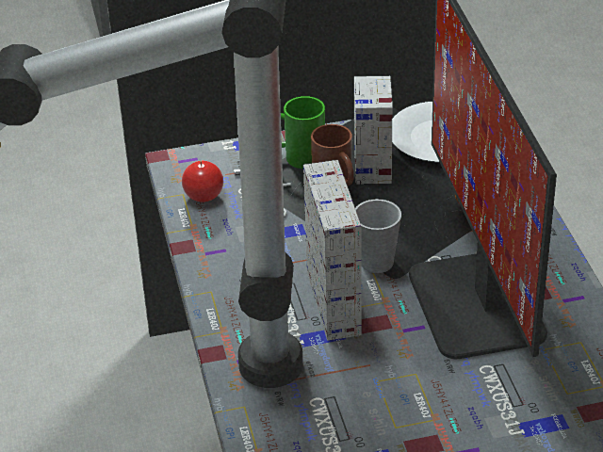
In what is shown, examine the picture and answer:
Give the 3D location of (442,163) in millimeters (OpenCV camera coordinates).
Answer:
(225, -100, 2390)

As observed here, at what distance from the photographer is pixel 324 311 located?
2263 millimetres

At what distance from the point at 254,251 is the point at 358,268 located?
20.3 cm

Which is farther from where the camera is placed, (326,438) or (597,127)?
(597,127)

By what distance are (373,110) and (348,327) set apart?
40.7cm

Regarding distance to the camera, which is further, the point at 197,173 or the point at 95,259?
the point at 95,259

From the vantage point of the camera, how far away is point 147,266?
325.7cm

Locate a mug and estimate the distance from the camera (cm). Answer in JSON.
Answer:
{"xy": [334, 148], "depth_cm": 251.4}

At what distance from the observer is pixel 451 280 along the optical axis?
2366 millimetres

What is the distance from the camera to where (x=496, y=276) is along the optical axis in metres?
2.179

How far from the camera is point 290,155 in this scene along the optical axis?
261.5cm

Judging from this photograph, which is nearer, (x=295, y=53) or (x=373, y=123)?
(x=373, y=123)

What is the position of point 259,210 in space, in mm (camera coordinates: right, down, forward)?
(-56, -21, 2015)

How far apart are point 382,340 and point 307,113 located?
52.1cm

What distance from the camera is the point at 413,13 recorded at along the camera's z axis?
3.011 m

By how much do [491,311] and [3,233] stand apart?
1.726m

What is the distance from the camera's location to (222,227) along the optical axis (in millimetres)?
2500

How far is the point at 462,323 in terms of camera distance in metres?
2.288
